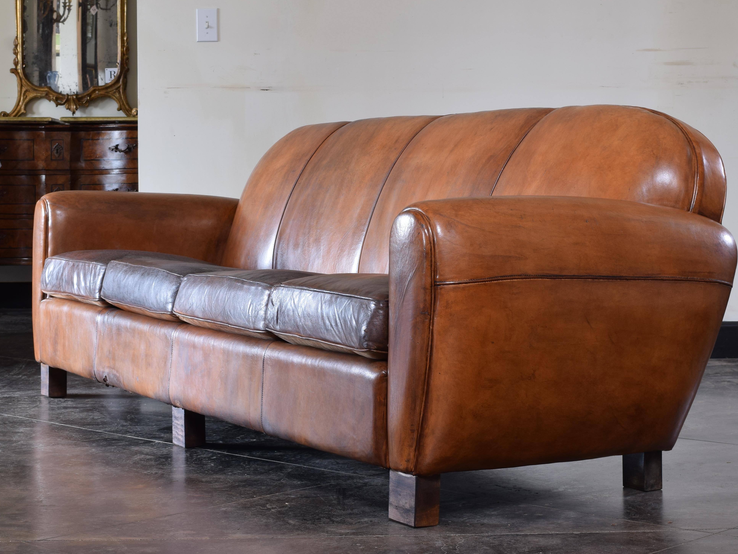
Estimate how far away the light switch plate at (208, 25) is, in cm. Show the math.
Endpoints: (207, 8), (207, 42)
Actual size ≈ 12.9 cm
Size in the image = 42 − 8 = 34 px
Focal length ≈ 1010 px
Distance from the camera = focal length × actual size ÷ size in the image = 1010 × 12.9 ÷ 34 = 383.2 cm
